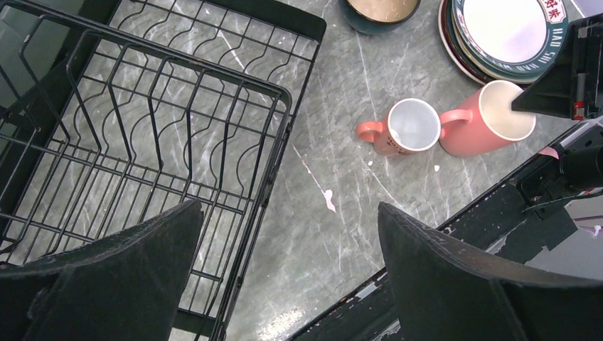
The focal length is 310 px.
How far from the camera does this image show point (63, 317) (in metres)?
0.064

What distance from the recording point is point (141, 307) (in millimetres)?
94

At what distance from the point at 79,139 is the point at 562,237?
717 millimetres

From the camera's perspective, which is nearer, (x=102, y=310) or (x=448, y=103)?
(x=102, y=310)

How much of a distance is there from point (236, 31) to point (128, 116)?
19.8cm

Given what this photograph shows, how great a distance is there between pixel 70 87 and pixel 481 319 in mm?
481

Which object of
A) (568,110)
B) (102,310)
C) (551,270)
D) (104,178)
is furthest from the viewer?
(551,270)

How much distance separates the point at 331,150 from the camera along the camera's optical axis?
448 mm

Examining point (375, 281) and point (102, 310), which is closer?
point (102, 310)

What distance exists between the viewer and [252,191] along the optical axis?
424mm

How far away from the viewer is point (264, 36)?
46.1cm

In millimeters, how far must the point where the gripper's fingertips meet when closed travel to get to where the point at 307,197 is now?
284

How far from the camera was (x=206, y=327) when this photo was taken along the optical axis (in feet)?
1.175

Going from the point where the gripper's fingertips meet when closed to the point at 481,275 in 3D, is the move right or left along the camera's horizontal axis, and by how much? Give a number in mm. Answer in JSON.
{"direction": "right", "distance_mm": 45}

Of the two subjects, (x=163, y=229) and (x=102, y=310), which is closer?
(x=102, y=310)

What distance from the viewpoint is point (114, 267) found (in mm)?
80

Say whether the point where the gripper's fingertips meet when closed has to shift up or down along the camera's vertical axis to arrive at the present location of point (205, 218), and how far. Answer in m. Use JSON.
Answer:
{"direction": "down", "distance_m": 0.044}

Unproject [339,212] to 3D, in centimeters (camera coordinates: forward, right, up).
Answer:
(43.5, 5.5, -5.6)

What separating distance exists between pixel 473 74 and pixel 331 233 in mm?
328

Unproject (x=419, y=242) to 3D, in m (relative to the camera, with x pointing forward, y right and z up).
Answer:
(0.096, 0.037, -0.022)

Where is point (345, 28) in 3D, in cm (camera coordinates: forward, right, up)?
(48.5, 7.1, 22.8)

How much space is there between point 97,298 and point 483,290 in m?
0.088

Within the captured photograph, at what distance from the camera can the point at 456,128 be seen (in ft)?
1.351

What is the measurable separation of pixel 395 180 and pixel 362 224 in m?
0.084

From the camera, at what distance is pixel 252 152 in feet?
1.415

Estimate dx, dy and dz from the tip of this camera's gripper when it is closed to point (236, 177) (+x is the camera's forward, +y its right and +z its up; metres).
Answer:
(0.273, -0.082, 0.010)

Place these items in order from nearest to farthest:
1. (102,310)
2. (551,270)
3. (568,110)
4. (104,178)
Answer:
(102,310) → (568,110) → (104,178) → (551,270)
